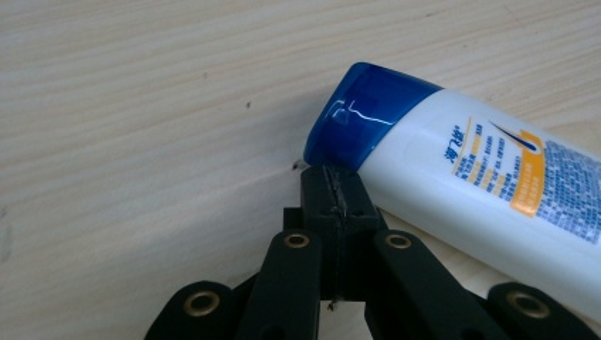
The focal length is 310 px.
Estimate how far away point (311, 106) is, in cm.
14.4
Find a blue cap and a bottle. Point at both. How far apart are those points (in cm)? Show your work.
Blue cap: at (379, 94), depth: about 11.3 cm
Bottle: at (482, 180), depth: about 10.3 cm
Offset across the image: about 4.5 cm
Depth offset = 11.3 - 10.3 = 1.0 cm
Straight-line distance = sqrt(offset across the image^2 + depth offset^2) = sqrt(4.5^2 + 1.0^2) = 4.6 cm
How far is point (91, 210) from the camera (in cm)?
12.1
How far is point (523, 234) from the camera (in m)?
0.10
